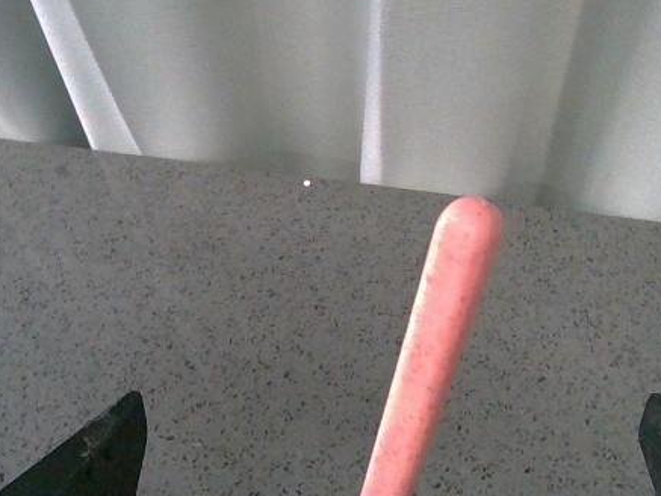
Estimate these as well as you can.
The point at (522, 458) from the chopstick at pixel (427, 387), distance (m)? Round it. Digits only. 0.21
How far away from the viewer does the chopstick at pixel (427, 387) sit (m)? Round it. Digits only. 0.08
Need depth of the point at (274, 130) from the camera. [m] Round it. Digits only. 0.43
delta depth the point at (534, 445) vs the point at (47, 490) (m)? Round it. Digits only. 0.19
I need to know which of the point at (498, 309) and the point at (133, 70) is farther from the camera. point at (133, 70)
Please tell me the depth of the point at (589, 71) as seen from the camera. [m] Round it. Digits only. 0.33
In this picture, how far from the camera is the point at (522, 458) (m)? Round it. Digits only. 0.26
